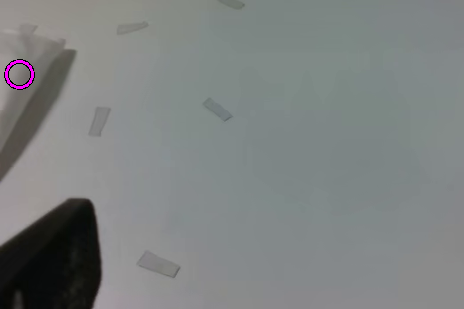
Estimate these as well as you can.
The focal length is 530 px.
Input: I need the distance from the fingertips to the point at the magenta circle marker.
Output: Around 43.8cm to the point at the magenta circle marker.
